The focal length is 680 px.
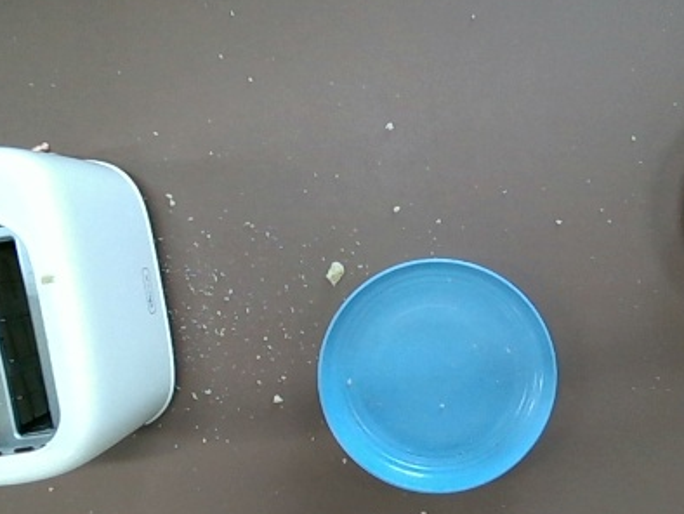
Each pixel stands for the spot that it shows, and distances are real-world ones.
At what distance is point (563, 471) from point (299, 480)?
0.760 ft

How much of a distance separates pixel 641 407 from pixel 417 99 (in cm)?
32.5

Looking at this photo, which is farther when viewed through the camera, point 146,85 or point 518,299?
point 146,85

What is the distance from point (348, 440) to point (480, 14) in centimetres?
37.2

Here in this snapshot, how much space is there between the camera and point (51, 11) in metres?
0.593

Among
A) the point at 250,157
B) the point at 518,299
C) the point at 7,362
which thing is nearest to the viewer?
the point at 7,362

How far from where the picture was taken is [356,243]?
1.895 ft

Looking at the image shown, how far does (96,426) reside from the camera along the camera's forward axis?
1.467 feet

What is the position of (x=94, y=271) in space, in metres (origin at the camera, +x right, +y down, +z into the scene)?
(-0.168, 0.011, 0.466)

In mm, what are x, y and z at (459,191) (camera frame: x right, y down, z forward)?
(99, -55, 568)

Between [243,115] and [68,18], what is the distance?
0.564 feet

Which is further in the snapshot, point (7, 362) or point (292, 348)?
point (292, 348)

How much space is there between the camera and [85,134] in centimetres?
59.5

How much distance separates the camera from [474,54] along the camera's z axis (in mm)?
563

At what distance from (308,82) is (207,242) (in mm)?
161

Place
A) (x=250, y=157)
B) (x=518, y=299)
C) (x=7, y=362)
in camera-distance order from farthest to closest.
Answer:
(x=250, y=157), (x=518, y=299), (x=7, y=362)

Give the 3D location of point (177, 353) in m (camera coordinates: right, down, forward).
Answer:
(-0.144, 0.085, 0.595)

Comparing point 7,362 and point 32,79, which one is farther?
point 32,79

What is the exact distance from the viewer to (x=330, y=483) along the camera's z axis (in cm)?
58.7

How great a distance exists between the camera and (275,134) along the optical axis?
58.0cm

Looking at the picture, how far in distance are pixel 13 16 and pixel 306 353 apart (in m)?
0.383

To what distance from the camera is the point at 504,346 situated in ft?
1.834

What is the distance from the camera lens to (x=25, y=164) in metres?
0.440
